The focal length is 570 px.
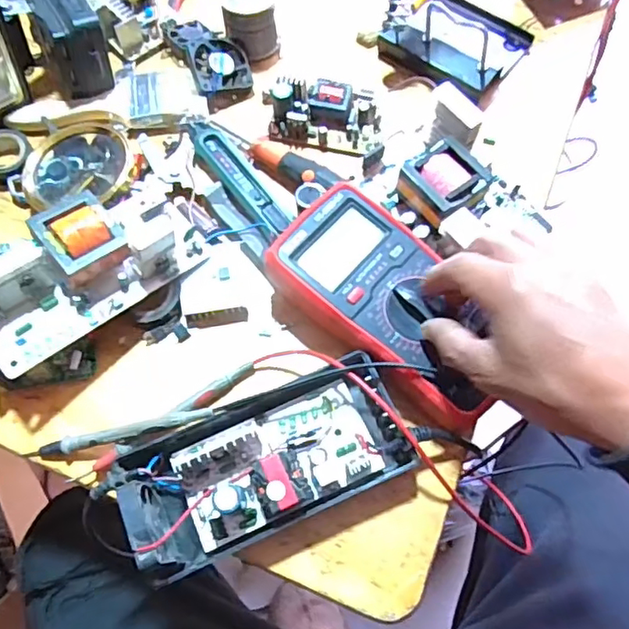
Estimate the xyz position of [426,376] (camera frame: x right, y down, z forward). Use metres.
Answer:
(0.074, 0.041, 0.377)

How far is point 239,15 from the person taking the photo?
0.499 meters

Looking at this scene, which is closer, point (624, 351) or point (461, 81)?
point (624, 351)

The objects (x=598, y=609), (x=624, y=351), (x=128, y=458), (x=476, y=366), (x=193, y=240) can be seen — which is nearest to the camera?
(x=624, y=351)

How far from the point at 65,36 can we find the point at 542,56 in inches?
16.43

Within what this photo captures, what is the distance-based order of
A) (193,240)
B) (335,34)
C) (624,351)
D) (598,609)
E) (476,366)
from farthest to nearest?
(335,34) > (598,609) > (193,240) > (476,366) > (624,351)

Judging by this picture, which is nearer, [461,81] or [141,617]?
[141,617]

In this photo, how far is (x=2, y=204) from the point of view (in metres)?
0.480

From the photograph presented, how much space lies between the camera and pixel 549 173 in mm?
477

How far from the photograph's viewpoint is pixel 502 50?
52.9 centimetres

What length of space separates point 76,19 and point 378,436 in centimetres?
40.1

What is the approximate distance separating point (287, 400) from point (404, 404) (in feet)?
0.272

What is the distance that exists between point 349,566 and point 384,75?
413 mm

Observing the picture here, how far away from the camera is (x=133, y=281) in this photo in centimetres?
41.3

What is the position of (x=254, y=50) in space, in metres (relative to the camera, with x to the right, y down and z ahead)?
(-0.055, -0.244, 0.529)

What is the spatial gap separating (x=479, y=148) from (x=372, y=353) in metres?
0.224

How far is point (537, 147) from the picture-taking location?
48.9 centimetres

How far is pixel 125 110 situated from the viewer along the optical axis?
49.6 centimetres

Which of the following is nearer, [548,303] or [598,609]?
[548,303]

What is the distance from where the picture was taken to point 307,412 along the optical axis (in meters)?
0.392

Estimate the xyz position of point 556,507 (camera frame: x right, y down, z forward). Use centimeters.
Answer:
(24.0, 19.1, 56.7)

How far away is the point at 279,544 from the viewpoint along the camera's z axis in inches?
14.62

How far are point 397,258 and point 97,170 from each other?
261 millimetres
